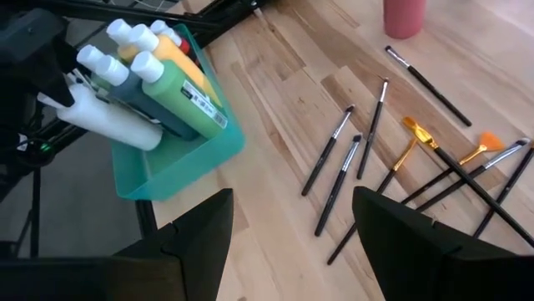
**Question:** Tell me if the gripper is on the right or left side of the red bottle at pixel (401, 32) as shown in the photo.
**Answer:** left

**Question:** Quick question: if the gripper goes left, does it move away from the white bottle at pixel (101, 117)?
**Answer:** no

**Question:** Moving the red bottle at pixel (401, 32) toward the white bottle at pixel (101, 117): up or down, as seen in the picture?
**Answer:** down

